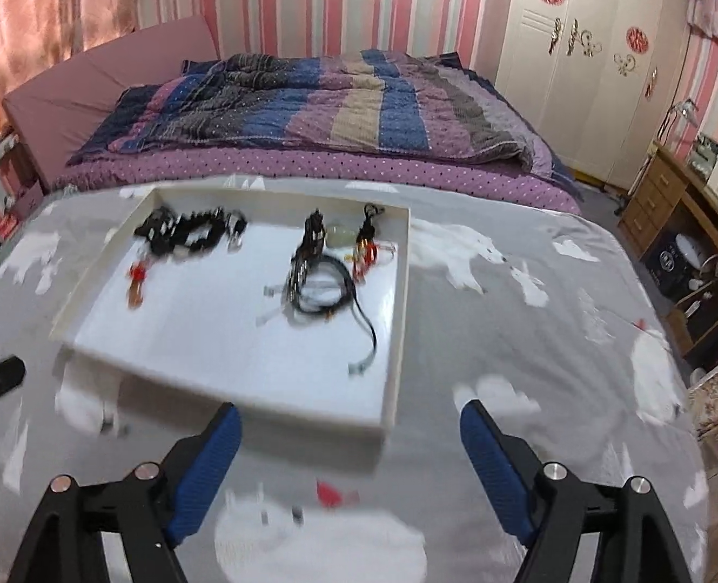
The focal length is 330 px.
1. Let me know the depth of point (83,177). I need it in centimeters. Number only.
96.6
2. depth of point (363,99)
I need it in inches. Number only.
50.0
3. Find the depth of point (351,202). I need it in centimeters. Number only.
35.4
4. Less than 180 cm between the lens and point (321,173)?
Yep.
